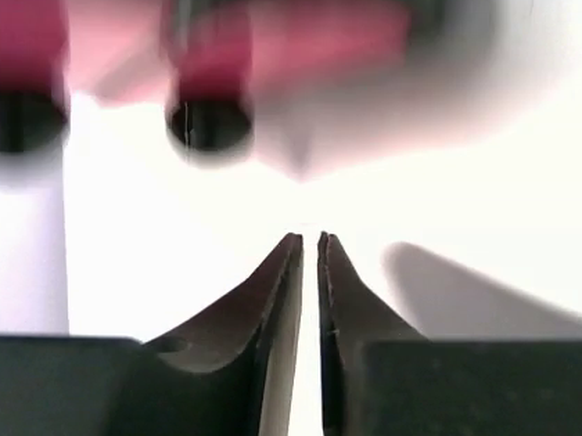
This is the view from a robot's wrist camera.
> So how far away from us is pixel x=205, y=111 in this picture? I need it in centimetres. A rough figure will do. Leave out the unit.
18
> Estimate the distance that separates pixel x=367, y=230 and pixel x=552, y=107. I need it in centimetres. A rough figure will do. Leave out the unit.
7
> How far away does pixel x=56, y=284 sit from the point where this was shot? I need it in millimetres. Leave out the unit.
855
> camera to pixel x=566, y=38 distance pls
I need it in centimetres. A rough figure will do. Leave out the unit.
11
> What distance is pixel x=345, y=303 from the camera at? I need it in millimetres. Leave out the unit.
95
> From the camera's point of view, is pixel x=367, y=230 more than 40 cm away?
no
